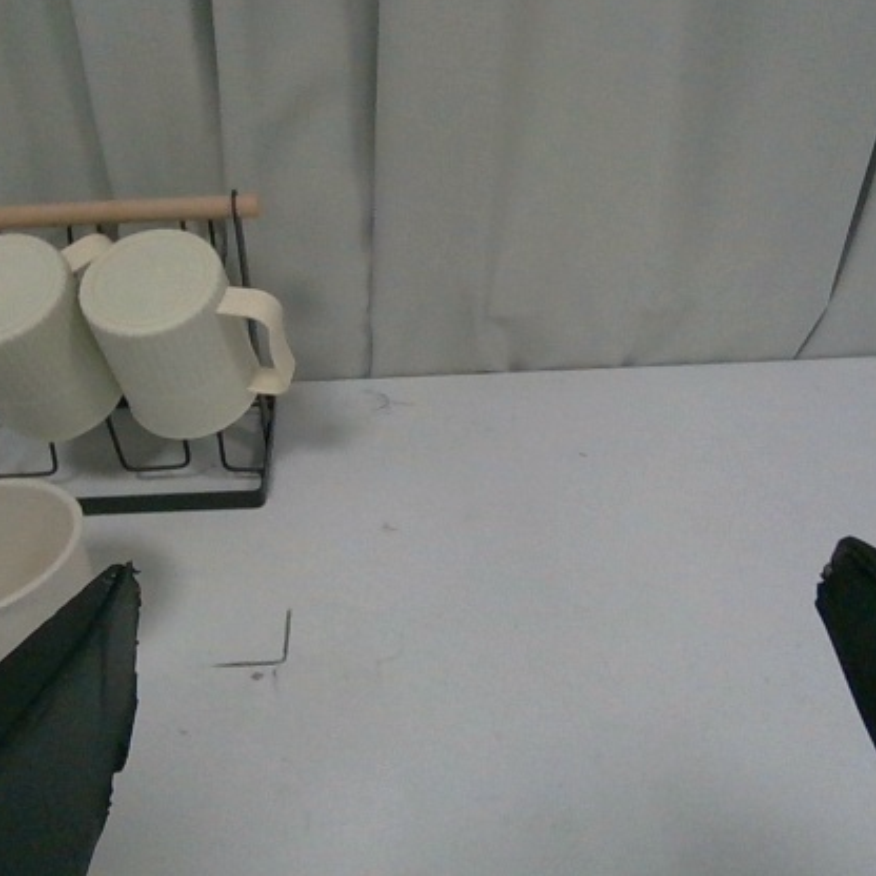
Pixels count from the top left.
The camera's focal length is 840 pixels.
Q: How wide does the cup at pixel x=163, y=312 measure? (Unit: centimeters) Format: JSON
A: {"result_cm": 8.6}
